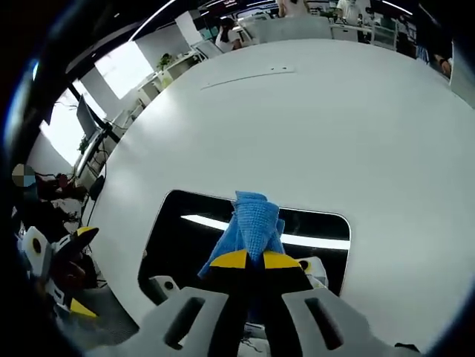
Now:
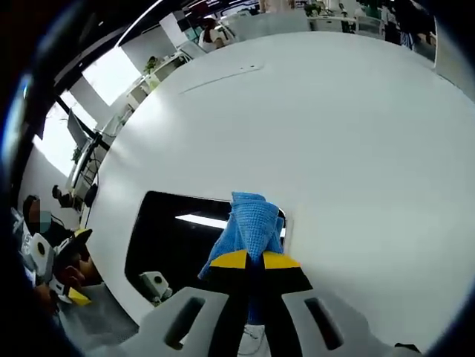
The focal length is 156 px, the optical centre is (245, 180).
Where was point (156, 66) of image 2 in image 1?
[169, 63]
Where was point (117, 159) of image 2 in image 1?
[127, 152]
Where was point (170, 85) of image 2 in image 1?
[185, 82]
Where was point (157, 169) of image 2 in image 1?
[177, 166]
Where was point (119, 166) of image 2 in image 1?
[129, 159]
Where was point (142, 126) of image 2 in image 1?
[154, 121]
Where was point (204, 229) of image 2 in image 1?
hidden
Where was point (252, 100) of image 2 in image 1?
[285, 101]
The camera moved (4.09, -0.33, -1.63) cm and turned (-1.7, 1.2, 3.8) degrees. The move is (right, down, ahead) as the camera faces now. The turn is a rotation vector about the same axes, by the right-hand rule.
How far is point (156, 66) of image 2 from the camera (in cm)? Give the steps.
Same point in image 1: (169, 63)
Lens distortion: too large to triangulate
Depth by eye ≈ 280.9 cm
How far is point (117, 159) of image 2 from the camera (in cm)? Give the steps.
Same point in image 1: (127, 152)
Lens distortion: too large to triangulate
Depth by eye ≈ 38.8 cm
